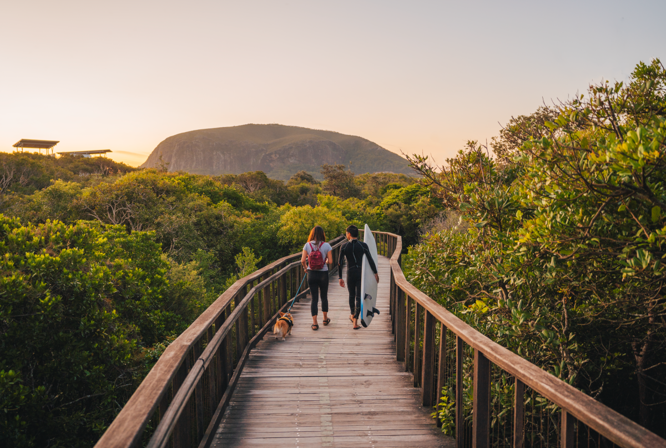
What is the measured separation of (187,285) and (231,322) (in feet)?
28.4

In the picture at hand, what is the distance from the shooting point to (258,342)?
17.3ft

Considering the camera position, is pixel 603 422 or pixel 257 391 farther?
pixel 257 391

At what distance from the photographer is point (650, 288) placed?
3.06m

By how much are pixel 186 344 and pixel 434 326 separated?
2117 millimetres

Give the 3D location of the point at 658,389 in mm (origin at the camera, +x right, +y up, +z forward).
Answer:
(3560, -1809, 4129)

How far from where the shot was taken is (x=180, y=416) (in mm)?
2145

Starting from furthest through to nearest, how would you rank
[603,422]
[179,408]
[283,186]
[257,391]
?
[283,186], [257,391], [179,408], [603,422]

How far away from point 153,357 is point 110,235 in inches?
192

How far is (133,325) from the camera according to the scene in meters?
6.52

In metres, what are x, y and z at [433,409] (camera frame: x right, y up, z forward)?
(0.89, -1.65, 3.37)

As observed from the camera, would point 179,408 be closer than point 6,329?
Yes

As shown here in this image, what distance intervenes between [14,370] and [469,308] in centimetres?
507

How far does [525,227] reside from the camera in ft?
9.36

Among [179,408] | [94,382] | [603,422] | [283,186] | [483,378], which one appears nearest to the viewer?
[603,422]

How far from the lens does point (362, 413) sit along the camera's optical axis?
335cm

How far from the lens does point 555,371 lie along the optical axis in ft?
9.62

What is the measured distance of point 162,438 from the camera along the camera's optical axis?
166 centimetres

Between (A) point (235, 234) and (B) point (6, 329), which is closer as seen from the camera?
(B) point (6, 329)

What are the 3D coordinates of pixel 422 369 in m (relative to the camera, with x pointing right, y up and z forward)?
(0.84, -1.35, 3.52)

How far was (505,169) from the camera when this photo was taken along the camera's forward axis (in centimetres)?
510

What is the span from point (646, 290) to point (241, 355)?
3901 millimetres

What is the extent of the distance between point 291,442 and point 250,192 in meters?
39.0
